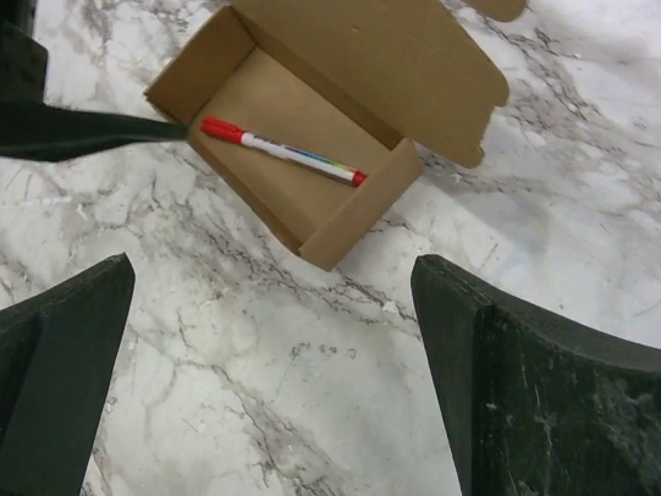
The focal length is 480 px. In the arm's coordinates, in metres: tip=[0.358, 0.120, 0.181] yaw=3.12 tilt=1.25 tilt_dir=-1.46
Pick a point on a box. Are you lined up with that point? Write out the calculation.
Box: pixel (335, 55)
Going straight down, the gripper lands at: (374, 320)
Gap right in the image ≈ 0.002 m
Gap up in the image ≈ 0.141 m
Image right, in the arm's axes = (cos(yaw), sin(yaw)) = (cos(3.12), sin(3.12)) = (-1.000, 0.022)
Image up, in the arm's axes = (-sin(yaw), cos(yaw)) = (-0.022, -1.000)
Move = gap right × image right + gap up × image up = 0.002 × (-1.000, 0.022) + 0.141 × (-0.022, -1.000) = (-0.005, -0.141) m
Goal = tip + move = (0.358, 0.120) + (-0.005, -0.141) = (0.353, -0.021) m
Distance to move = √((-0.005)² + (-0.141)²) = 0.141 m
Lined up (within 0.02 m)? 0.141 ≥ 0.02, so no
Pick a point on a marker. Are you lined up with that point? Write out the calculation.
Marker: pixel (213, 126)
Going straight down, the gripper lands at: (374, 320)
Gap right in the image ≈ -0.113 m
Gap up in the image ≈ 0.152 m
Image right, in the arm's axes = (cos(yaw), sin(yaw)) = (cos(3.12), sin(3.12)) = (-1.000, 0.022)
Image up, in the arm's axes = (-sin(yaw), cos(yaw)) = (-0.022, -1.000)
Move = gap right × image right + gap up × image up = -0.113 × (-1.000, 0.022) + 0.152 × (-0.022, -1.000) = (0.110, -0.154) m
Goal = tip + move = (0.358, 0.120) + (0.110, -0.154) = (0.468, -0.034) m
Distance to move = √(0.110² + (-0.154)²) = 0.189 m
Lined up (within 0.02 m)? 0.189 ≥ 0.02, so no
